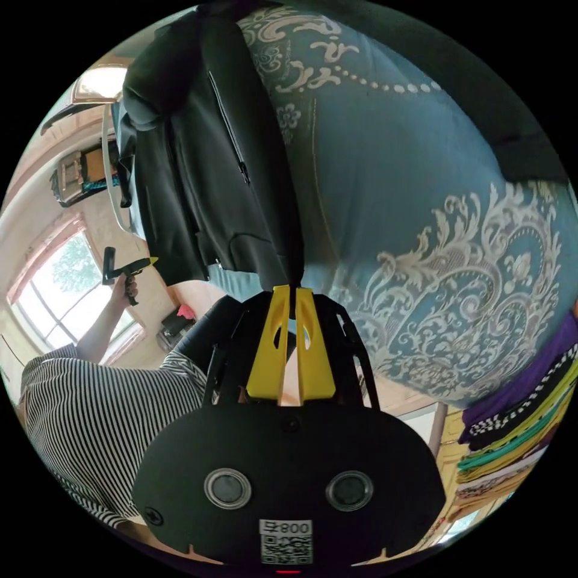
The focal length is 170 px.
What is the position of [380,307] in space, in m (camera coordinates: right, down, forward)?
(0.115, 0.018, 0.199)

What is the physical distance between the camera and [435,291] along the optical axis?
0.476ft

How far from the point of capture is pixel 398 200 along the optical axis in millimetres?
123

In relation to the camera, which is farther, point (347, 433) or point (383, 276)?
point (383, 276)

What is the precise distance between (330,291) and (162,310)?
387.1 cm

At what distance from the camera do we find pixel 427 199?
0.11 metres

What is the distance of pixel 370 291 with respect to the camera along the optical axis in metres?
0.20

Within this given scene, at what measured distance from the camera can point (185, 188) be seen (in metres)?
0.24

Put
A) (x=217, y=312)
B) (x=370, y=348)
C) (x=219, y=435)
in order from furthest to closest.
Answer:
(x=217, y=312) > (x=370, y=348) > (x=219, y=435)

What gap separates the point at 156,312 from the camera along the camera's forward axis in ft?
9.21

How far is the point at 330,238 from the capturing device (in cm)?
18.7

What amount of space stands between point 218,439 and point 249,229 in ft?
0.75

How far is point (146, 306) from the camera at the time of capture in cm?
258.4

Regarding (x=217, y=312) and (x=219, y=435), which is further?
(x=217, y=312)

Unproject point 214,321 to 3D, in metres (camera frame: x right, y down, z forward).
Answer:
(-0.245, 0.088, 0.498)

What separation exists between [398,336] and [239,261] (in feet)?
0.89

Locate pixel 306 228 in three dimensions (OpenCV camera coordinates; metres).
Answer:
(0.019, -0.079, 0.195)

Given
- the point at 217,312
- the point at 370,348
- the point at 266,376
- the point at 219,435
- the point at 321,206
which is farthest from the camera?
the point at 217,312

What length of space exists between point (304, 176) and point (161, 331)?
407.7cm

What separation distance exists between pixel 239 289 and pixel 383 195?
30.6 cm

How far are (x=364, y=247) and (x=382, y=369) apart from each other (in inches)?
8.54

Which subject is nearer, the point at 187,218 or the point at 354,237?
the point at 354,237

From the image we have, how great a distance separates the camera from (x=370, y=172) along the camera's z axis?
0.400ft
